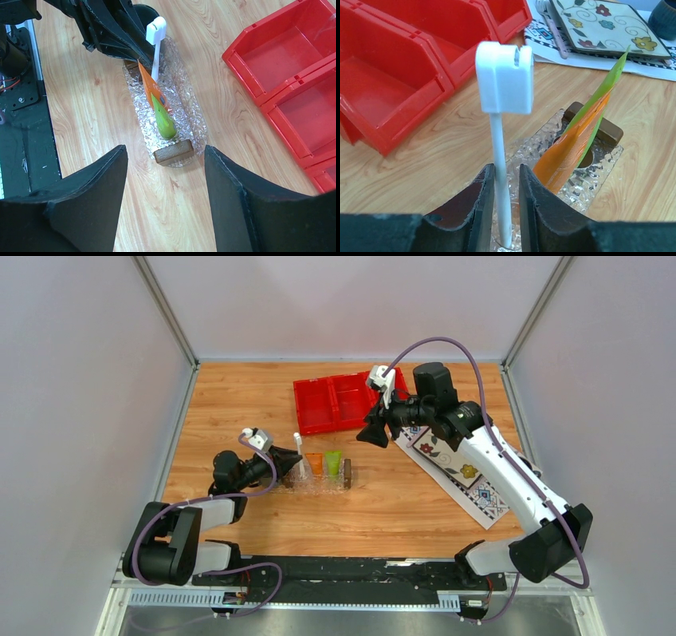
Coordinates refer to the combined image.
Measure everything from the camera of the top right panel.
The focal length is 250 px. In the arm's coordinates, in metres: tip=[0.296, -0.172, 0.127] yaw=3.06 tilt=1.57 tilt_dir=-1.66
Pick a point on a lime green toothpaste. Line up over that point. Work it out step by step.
Lime green toothpaste: pixel (605, 80)
Where the gripper would land: (505, 169)
Gap right in the image ~ 0.064 m
Gap up in the image ~ 0.056 m
Image right, in the arm's axes = (cos(yaw), sin(yaw)) = (cos(3.06), sin(3.06)) = (-0.997, 0.082)
Image up, in the arm's axes = (-sin(yaw), cos(yaw)) = (-0.082, -0.997)
Move = gap right * image right + gap up * image up = 0.064 * (-0.997, 0.082) + 0.056 * (-0.082, -0.997) = (-0.068, -0.051) m
Goal = tip + move = (0.296, -0.172) + (-0.068, -0.051) = (0.228, -0.223) m
Distance to move = sqrt((-0.068)**2 + (-0.051)**2) = 0.085 m
Already lined up (within 0.02 m)? 0.085 >= 0.02, so no
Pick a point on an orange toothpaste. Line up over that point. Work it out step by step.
Orange toothpaste: pixel (568, 150)
Where the gripper would land: (505, 169)
Gap right in the image ~ 0.035 m
Gap up in the image ~ 0.006 m
Image right, in the arm's axes = (cos(yaw), sin(yaw)) = (cos(3.06), sin(3.06)) = (-0.997, 0.082)
Image up, in the arm's axes = (-sin(yaw), cos(yaw)) = (-0.082, -0.997)
Move = gap right * image right + gap up * image up = 0.035 * (-0.997, 0.082) + 0.006 * (-0.082, -0.997) = (-0.035, -0.003) m
Goal = tip + move = (0.296, -0.172) + (-0.035, -0.003) = (0.261, -0.175) m
Distance to move = sqrt((-0.035)**2 + (-0.003)**2) = 0.035 m
Already lined up (within 0.02 m)? 0.035 >= 0.02, so no
